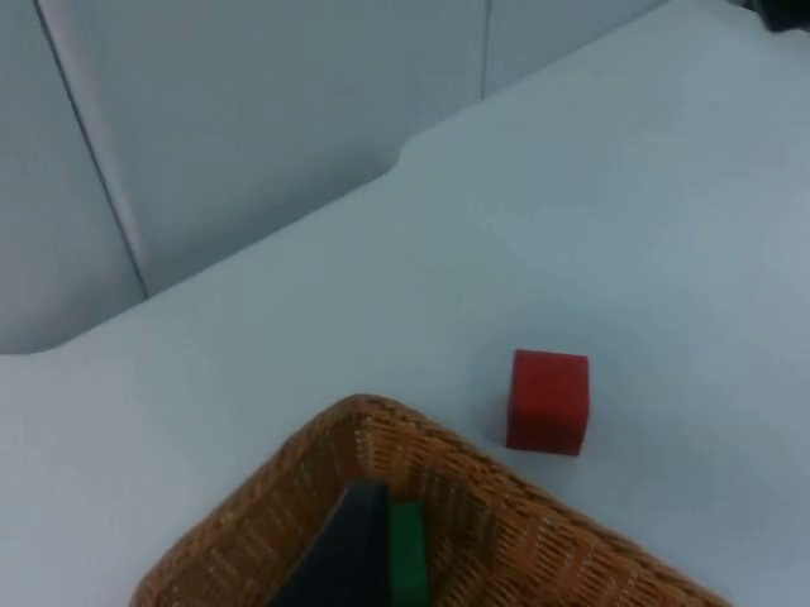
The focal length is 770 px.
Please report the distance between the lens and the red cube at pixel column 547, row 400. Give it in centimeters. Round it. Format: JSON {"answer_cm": 49}
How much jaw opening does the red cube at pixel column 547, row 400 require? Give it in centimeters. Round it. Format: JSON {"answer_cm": 5}
